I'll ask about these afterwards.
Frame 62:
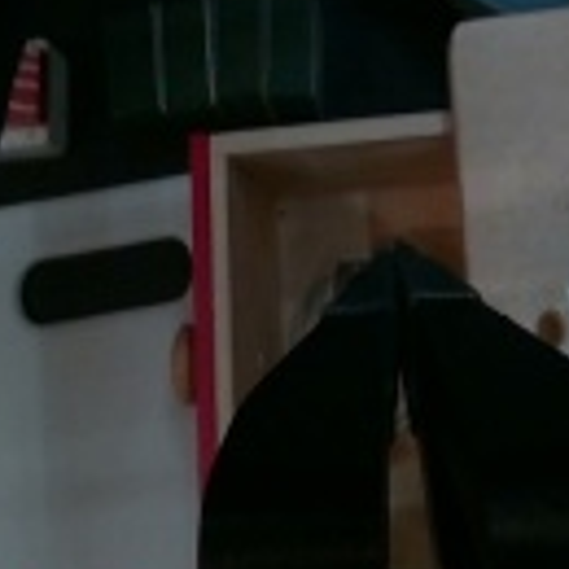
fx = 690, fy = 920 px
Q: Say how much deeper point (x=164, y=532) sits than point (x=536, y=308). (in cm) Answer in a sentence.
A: The front-to-back separation from point (x=536, y=308) back to point (x=164, y=532) is 11.4 cm.
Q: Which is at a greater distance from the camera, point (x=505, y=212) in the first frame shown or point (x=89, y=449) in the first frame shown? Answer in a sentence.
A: For point (x=505, y=212) in the first frame shown versus point (x=89, y=449) in the first frame shown, the deeper object is point (x=89, y=449) in the first frame shown.
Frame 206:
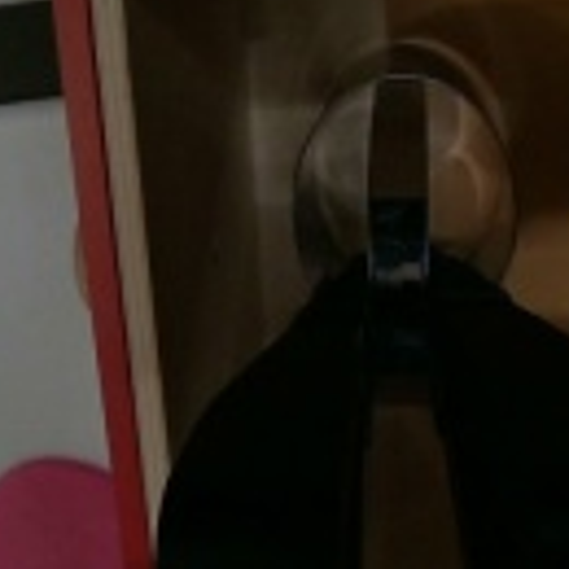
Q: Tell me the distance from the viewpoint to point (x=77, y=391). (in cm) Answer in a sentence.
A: Point (x=77, y=391) lies at roughly 25.0 cm from the camera.
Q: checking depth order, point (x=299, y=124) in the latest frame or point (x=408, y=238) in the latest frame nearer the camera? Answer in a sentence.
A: Point (x=299, y=124) in the latest frame and point (x=408, y=238) in the latest frame differ in depth, and the closer of them is point (x=408, y=238) in the latest frame.
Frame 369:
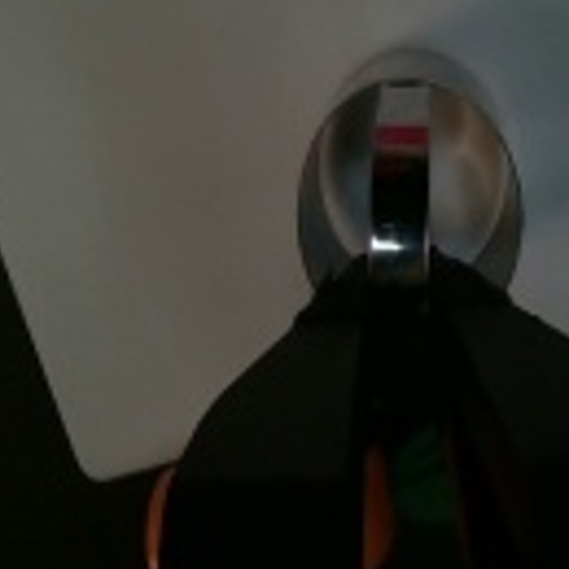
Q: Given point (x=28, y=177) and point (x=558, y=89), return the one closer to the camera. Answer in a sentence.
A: Comparing point (x=28, y=177) and point (x=558, y=89), the smaller distance from the camera belongs to point (x=558, y=89).
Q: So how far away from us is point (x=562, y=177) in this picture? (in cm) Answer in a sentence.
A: Point (x=562, y=177) lies at roughly 18.7 cm from the camera.
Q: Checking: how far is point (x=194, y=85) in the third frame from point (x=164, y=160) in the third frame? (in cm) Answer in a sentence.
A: distance from point (x=194, y=85) in the third frame to point (x=164, y=160) in the third frame is roughly 2.0 cm
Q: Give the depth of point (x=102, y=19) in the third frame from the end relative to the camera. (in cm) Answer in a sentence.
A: The range from the camera to point (x=102, y=19) in the third frame from the end is 34.5 cm.
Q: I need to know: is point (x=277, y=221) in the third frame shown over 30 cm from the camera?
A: No
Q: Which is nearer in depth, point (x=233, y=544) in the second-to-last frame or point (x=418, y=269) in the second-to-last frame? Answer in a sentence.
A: Looking at point (x=233, y=544) in the second-to-last frame and point (x=418, y=269) in the second-to-last frame, the camera sits closer to point (x=233, y=544) in the second-to-last frame.
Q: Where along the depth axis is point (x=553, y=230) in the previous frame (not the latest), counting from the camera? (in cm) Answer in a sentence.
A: Measured from the camera, point (x=553, y=230) in the previous frame (not the latest) is 20.8 cm away.
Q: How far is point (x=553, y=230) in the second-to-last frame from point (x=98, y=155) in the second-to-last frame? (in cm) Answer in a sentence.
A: In the real scene, point (x=553, y=230) in the second-to-last frame and point (x=98, y=155) in the second-to-last frame are separated by 14.3 cm, point to point.
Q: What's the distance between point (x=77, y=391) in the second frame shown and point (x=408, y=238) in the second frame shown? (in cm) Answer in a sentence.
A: The direct distance between point (x=77, y=391) in the second frame shown and point (x=408, y=238) in the second frame shown works out to 16.9 cm.
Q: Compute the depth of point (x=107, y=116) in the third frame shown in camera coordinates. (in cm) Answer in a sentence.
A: Measured from the camera, point (x=107, y=116) in the third frame shown is 20.7 cm away.
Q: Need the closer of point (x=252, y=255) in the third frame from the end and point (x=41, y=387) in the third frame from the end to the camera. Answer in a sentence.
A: In the depth comparison of point (x=252, y=255) in the third frame from the end and point (x=41, y=387) in the third frame from the end, the closer one is point (x=252, y=255) in the third frame from the end.
